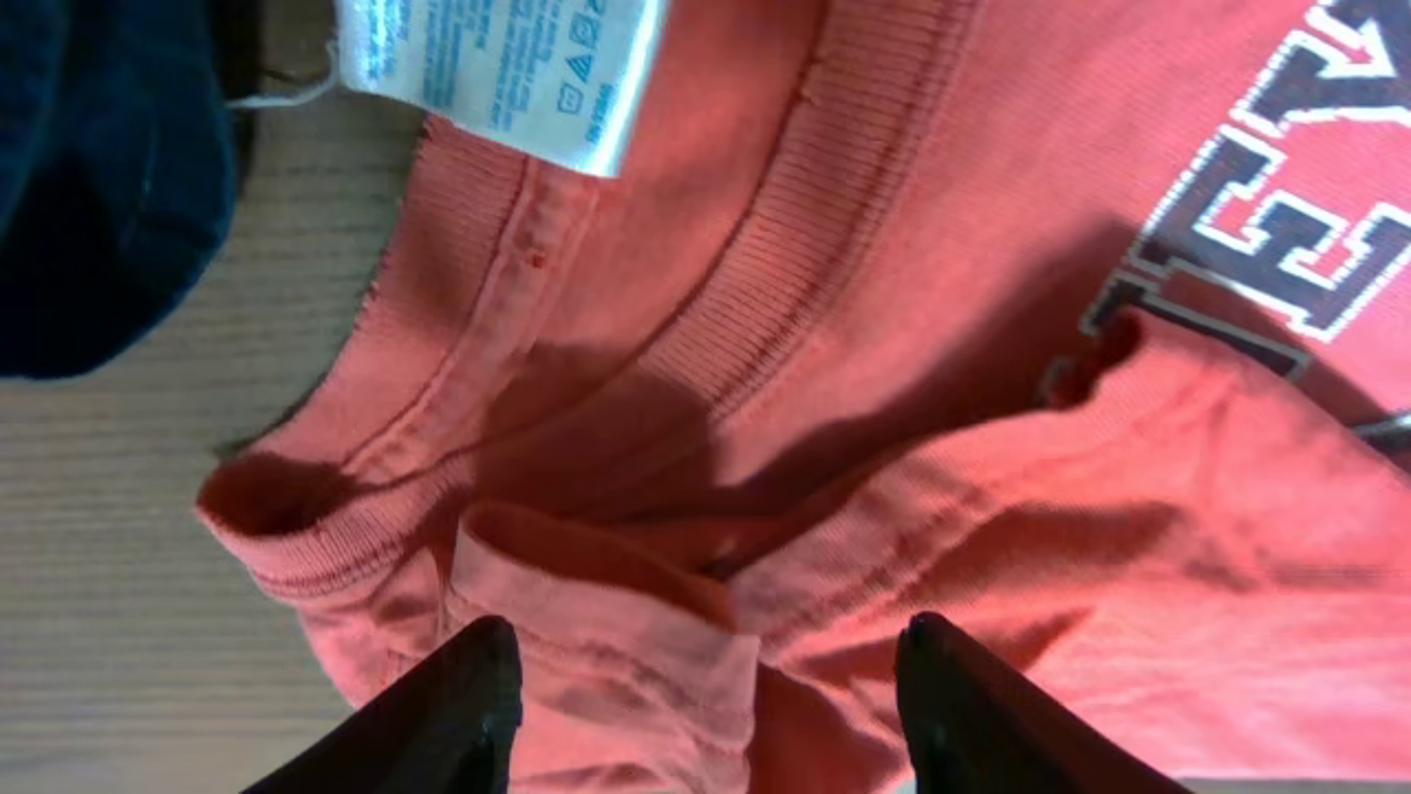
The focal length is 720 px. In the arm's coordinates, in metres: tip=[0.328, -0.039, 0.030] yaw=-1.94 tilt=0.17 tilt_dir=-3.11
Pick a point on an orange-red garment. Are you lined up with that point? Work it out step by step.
Orange-red garment: at (677, 437)
Spot straight below the gripper: (690, 460)
Error right in the image ≈ -0.003 m
Error up in the image ≈ 0.005 m
Image right, in the arm's axes = (cos(yaw), sin(yaw)) = (cos(-1.94), sin(-1.94)) = (-0.361, -0.933)
Image up, in the arm's axes = (-sin(yaw), cos(yaw)) = (0.933, -0.361)
Move = error right · image right + error up · image up = -0.003 · (-0.361, -0.933) + 0.005 · (0.933, -0.361) = (0.006, 0.001) m
Goal = tip + move = (0.328, -0.039) + (0.006, 0.001) = (0.334, -0.038) m
Distance to move = √(0.006² + 0.001²) = 0.006 m
Lined up (within 0.02 m)? 0.006 < 0.02, so yes
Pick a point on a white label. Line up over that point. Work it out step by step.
White label: at (525, 67)
Spot straight below the gripper: (690, 460)
Error right in the image ≈ -0.020 m
Error up in the image ≈ 0.065 m
Image right, in the arm's axes = (cos(yaw), sin(yaw)) = (cos(-1.94), sin(-1.94)) = (-0.361, -0.933)
Image up, in the arm's axes = (-sin(yaw), cos(yaw)) = (0.933, -0.361)
Move = error right · image right + error up · image up = -0.020 · (-0.361, -0.933) + 0.065 · (0.933, -0.361) = (0.068, -0.005) m
Goal = tip + move = (0.328, -0.039) + (0.068, -0.005) = (0.396, -0.044) m
Distance to move = √(0.068² + (-0.005)²) = 0.068 m
Lined up before moving (within 0.02 m)? 0.068 ≥ 0.02, so no
